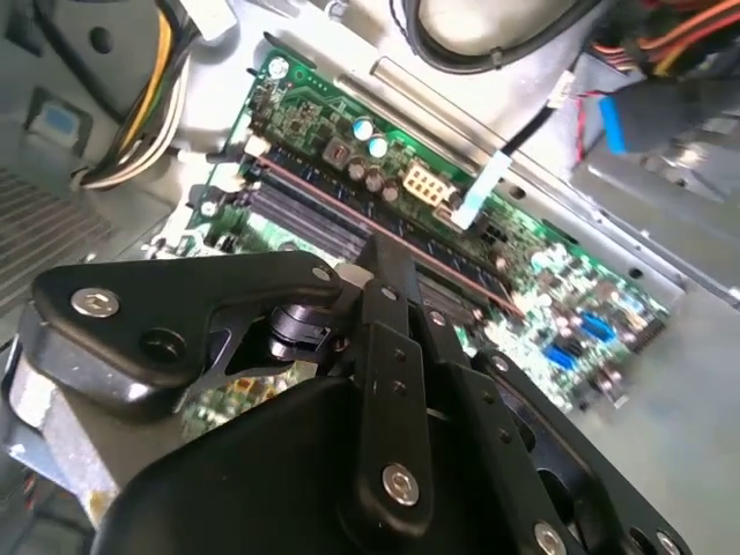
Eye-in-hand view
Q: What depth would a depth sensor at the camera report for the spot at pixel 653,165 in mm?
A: 175 mm
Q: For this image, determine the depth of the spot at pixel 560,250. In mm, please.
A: 228 mm
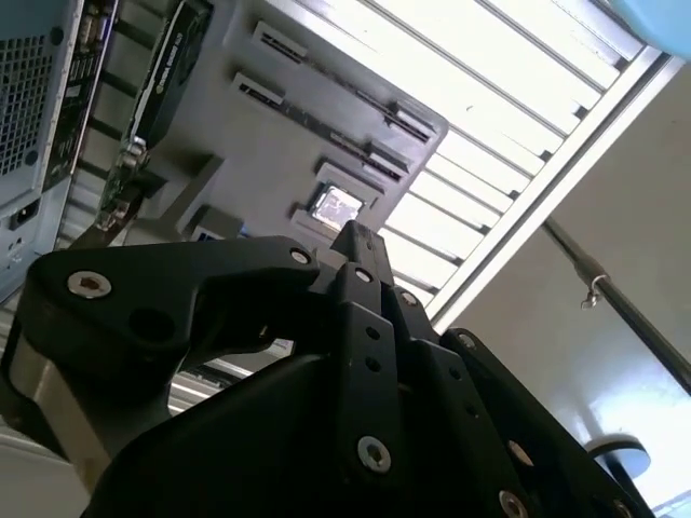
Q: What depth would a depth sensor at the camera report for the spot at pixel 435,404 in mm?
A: 82 mm
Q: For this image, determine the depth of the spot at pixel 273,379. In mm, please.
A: 78 mm
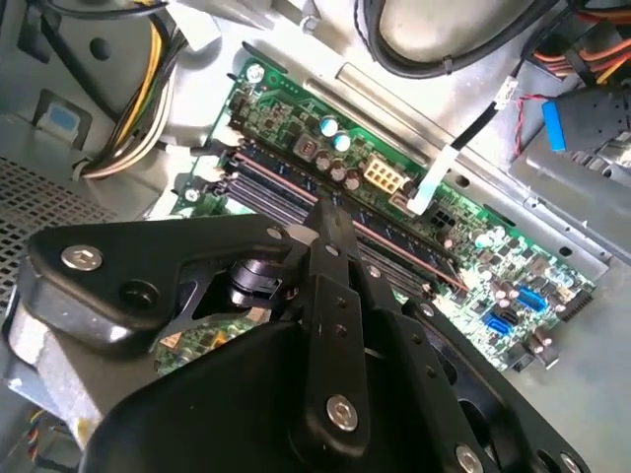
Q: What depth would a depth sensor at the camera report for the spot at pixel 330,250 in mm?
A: 120 mm
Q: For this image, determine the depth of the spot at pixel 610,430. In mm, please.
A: 199 mm
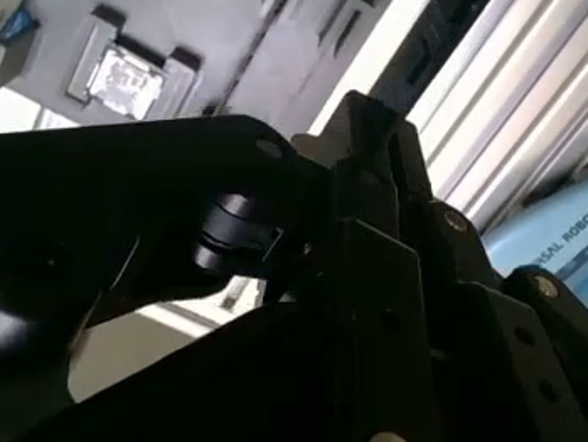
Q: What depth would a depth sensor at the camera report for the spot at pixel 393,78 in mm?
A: 152 mm
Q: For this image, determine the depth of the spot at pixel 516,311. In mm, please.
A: 93 mm
